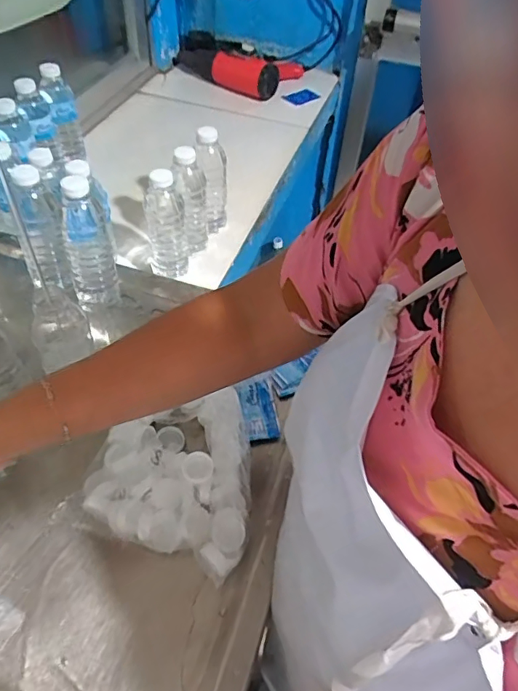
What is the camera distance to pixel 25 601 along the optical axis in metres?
0.456

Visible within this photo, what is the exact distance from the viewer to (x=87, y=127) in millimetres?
1029

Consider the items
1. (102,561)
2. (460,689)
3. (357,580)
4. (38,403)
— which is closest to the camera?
(460,689)

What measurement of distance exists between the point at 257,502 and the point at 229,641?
130 mm

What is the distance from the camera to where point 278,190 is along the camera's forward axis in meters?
0.972

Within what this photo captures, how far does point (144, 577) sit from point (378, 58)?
1.203m

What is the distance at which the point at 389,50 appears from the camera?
1.165m

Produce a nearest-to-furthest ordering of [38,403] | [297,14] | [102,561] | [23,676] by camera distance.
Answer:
[38,403] → [23,676] → [102,561] → [297,14]

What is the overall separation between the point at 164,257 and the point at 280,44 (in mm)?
857

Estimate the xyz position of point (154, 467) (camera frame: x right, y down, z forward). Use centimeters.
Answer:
(-10.6, 12.4, 51.0)

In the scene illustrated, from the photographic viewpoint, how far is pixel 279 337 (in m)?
0.414

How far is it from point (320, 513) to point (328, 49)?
49.54 inches

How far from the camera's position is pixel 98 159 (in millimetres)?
933

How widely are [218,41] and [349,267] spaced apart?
3.902 ft

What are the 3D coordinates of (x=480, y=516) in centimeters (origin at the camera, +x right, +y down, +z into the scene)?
(9.3, 7.2, 21.0)

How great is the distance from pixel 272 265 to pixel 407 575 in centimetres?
25.8

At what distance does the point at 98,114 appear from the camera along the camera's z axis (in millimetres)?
1040

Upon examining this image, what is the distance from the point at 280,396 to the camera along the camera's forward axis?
60.3 cm

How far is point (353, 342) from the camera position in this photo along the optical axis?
0.304m

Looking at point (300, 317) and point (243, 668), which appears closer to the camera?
point (300, 317)

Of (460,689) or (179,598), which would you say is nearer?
(460,689)

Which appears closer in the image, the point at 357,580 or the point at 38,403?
the point at 357,580

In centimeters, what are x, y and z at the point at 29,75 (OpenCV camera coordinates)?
(-37.5, -44.1, 81.7)
